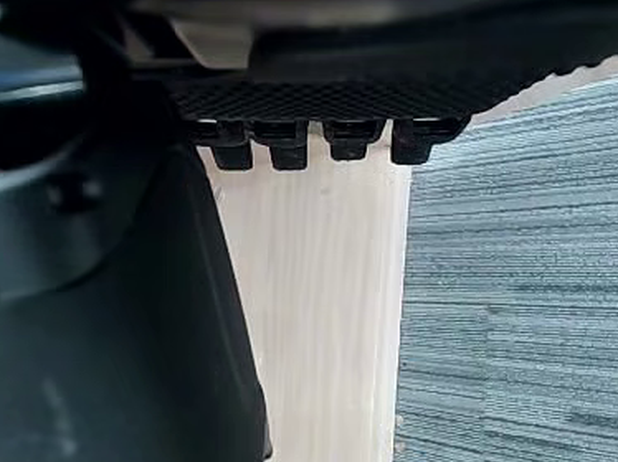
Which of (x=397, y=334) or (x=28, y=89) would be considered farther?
(x=397, y=334)

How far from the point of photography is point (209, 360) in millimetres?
61

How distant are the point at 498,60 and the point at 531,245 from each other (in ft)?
2.032

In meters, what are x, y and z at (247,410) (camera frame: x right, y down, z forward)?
(-0.009, 0.026, 0.071)

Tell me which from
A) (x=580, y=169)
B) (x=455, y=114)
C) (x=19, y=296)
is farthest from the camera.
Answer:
(x=580, y=169)

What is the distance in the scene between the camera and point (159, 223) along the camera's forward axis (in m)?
0.054

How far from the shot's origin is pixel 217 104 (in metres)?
0.084

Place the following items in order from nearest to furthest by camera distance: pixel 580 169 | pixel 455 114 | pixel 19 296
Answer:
pixel 19 296
pixel 455 114
pixel 580 169

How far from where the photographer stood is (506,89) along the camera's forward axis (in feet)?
0.270

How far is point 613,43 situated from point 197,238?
58 mm

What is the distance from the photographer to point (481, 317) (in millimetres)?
646

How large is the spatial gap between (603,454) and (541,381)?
0.100 metres

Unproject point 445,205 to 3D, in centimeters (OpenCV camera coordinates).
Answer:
(19.5, -3.7, 71.2)

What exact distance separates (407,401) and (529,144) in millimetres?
388

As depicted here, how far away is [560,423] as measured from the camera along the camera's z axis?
0.563 meters

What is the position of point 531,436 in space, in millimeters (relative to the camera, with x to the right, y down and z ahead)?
(271, 251, 579)

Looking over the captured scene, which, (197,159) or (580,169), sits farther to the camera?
(580,169)

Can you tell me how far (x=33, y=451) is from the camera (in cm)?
5.4

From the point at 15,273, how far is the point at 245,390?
3.6 cm

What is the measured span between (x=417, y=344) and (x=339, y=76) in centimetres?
66.6

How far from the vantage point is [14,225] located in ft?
0.148

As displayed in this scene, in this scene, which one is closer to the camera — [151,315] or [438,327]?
[151,315]

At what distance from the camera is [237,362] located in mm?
69
